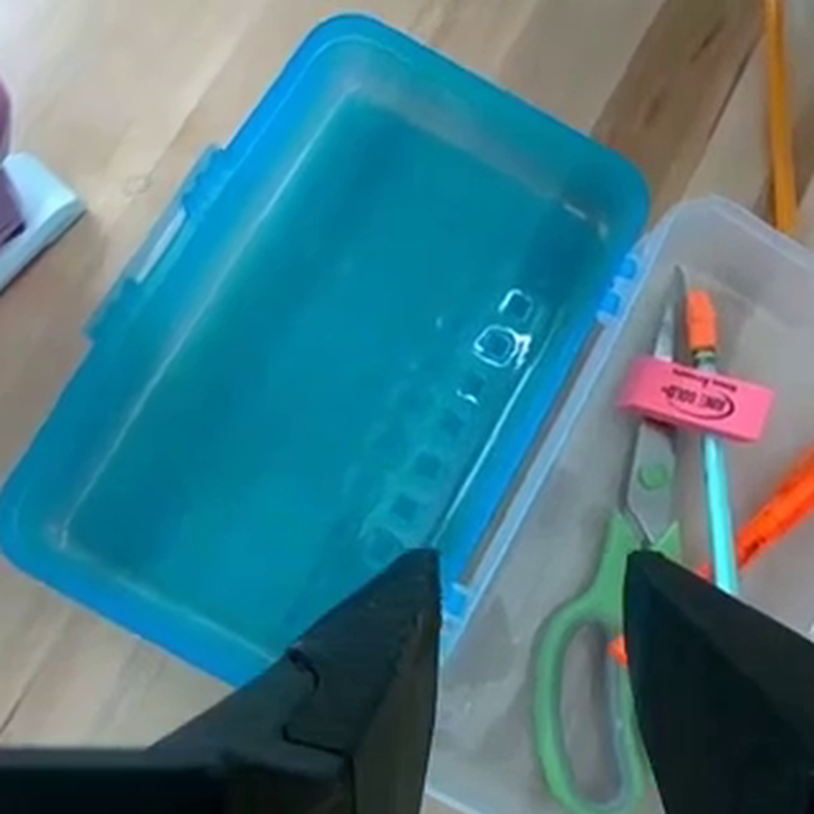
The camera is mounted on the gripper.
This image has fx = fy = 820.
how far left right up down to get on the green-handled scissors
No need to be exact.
Right 34 mm and down 122 mm
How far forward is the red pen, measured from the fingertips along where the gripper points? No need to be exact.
184 mm
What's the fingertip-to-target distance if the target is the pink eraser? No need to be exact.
202 mm
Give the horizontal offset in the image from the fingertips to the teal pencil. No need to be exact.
Right 76 mm
